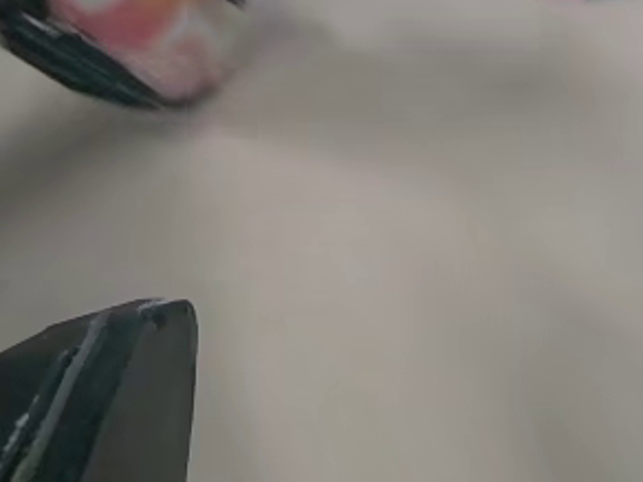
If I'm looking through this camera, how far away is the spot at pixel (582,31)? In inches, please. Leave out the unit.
12.1
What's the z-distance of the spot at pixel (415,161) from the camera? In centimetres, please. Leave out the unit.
28.2
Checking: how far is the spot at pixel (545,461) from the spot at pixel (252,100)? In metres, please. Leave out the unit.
0.223
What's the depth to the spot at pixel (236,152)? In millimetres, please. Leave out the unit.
329
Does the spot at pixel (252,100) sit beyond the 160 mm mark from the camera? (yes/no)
yes
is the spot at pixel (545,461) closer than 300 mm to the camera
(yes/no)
yes
